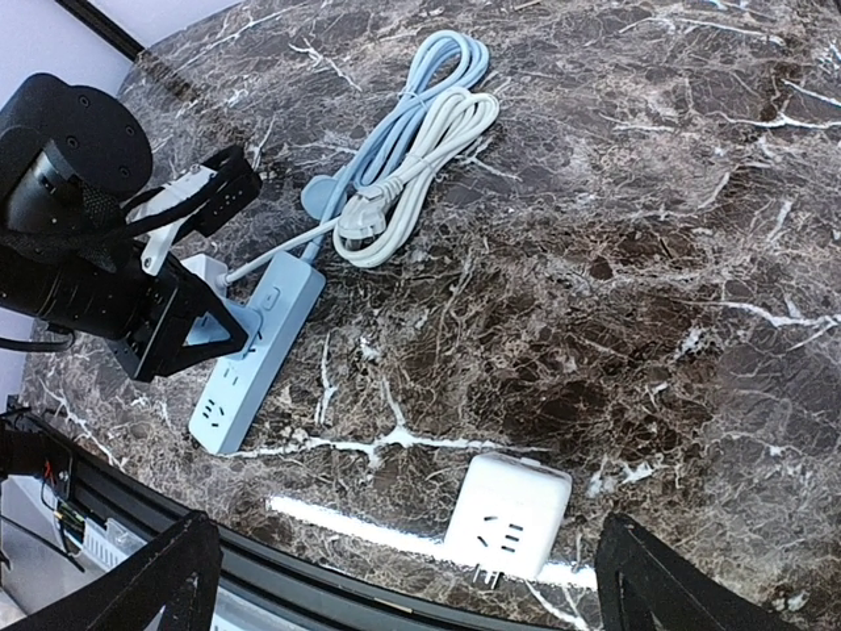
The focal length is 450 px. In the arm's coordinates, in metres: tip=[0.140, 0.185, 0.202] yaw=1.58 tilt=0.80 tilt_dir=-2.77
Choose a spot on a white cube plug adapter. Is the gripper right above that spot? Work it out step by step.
White cube plug adapter: pixel (513, 502)
Going straight down, the gripper lands at: (503, 488)
Gap right in the image ≈ 0.005 m
Gap up in the image ≈ -0.008 m
Image right, in the arm's axes = (cos(yaw), sin(yaw)) = (cos(1.58), sin(1.58)) = (-0.009, 1.000)
Image up, in the arm's axes = (-sin(yaw), cos(yaw)) = (-1.000, -0.009)
Move = gap right × image right + gap up × image up = 0.005 × (-0.009, 1.000) + (-0.008) × (-1.000, -0.009) = (0.008, 0.005) m
Target = tip + move = (0.140, 0.185) + (0.008, 0.005) = (0.148, 0.190) m
Distance to move = √(0.008² + 0.005²) = 0.009 m
Lined up (within 0.02 m)? 0.009 < 0.02, so yes
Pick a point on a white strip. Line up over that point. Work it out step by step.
White strip: pixel (556, 572)
Going straight down, the gripper lands at: (503, 488)
Gap right in the image ≈ 0.025 m
Gap up in the image ≈ -0.063 m
Image right, in the arm's axes = (cos(yaw), sin(yaw)) = (cos(1.58), sin(1.58)) = (-0.009, 1.000)
Image up, in the arm's axes = (-sin(yaw), cos(yaw)) = (-1.000, -0.009)
Move = gap right × image right + gap up × image up = 0.025 × (-0.009, 1.000) + (-0.063) × (-1.000, -0.009) = (0.063, 0.026) m
Target = tip + move = (0.140, 0.185) + (0.063, 0.026) = (0.203, 0.211) m
Distance to move = √(0.063² + 0.026²) = 0.068 m
Lined up already (within 0.02 m)? 0.068 ≥ 0.02, so no
